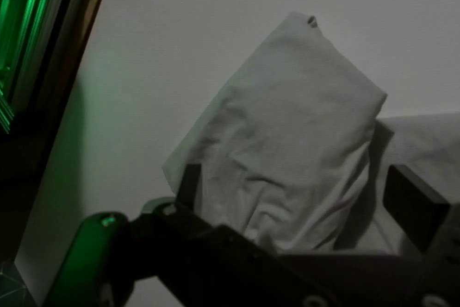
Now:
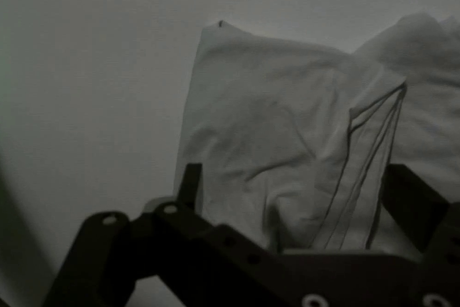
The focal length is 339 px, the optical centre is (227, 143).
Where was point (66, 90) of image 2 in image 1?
hidden
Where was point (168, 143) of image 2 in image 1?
hidden
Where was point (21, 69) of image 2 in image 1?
[141, 164]
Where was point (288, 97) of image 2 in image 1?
hidden
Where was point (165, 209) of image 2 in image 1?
on the gripper
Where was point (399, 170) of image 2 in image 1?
on the gripper
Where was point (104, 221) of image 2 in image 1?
on the gripper
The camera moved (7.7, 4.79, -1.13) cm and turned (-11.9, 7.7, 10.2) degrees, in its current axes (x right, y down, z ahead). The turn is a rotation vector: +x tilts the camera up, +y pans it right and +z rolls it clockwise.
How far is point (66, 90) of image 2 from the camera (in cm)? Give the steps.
Match in image 1: hidden, so can't triangulate
Depth ≈ 34.3 cm
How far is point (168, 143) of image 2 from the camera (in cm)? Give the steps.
Match in image 1: hidden, so can't triangulate
Depth ≈ 31.7 cm
